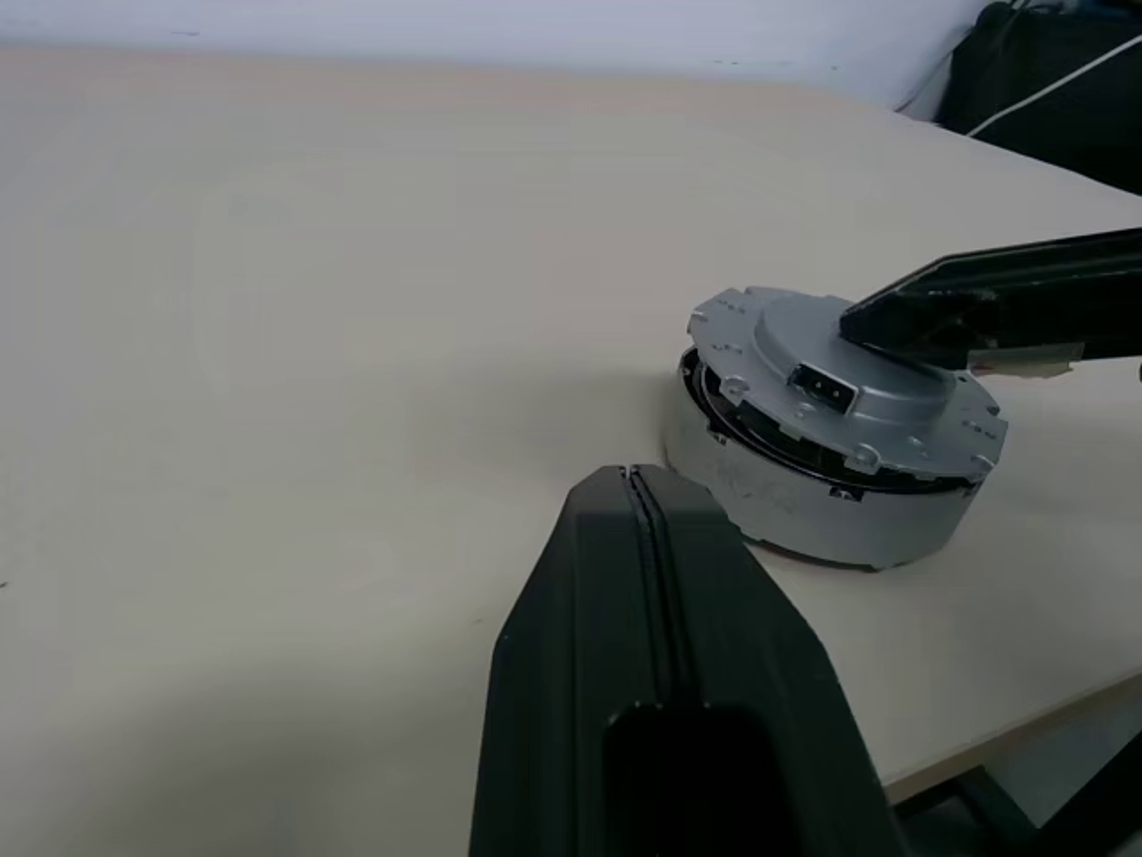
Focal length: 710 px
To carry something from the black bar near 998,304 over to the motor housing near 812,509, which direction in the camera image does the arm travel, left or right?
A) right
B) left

B

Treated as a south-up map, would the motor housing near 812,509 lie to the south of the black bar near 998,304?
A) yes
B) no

B

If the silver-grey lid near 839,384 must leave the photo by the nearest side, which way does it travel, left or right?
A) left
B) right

B

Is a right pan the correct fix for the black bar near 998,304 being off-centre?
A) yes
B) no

A

